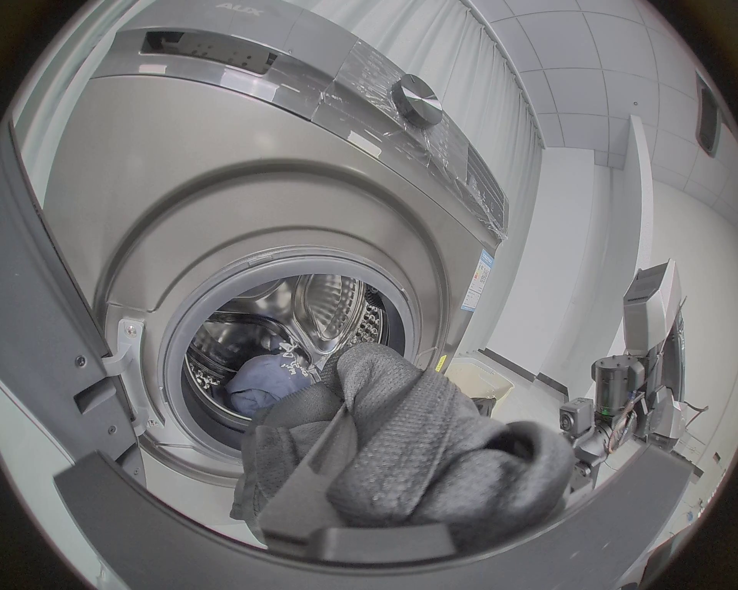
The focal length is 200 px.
Measured from the camera, the closer of the point at (x=325, y=217) and the point at (x=273, y=167) is the point at (x=273, y=167).
Of the two, the point at (x=450, y=340) and the point at (x=403, y=116), the farther is the point at (x=450, y=340).
Along the camera's viewing axis, the point at (x=253, y=320) is 0.445 metres out.
The point at (x=249, y=263) appears at a camera distance of 0.143 metres.
From the viewpoint of this photo, the point at (x=528, y=182) is 1.630 metres away.
Between the point at (x=450, y=340) and the point at (x=325, y=217), the distance is 0.316 metres.
